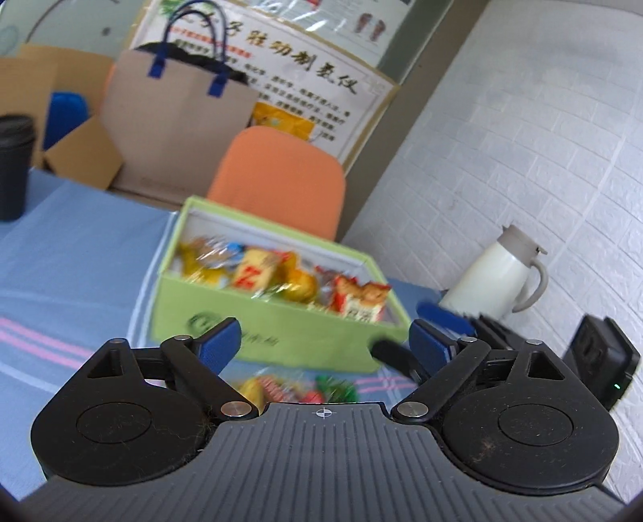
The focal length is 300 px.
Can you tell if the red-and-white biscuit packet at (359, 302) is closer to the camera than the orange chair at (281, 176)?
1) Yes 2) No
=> 1) Yes
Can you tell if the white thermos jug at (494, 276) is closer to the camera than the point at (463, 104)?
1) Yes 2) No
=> 1) Yes
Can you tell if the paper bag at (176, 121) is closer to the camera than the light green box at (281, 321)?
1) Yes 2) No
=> 2) No
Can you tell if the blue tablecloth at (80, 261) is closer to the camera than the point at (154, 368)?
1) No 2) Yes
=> 1) No
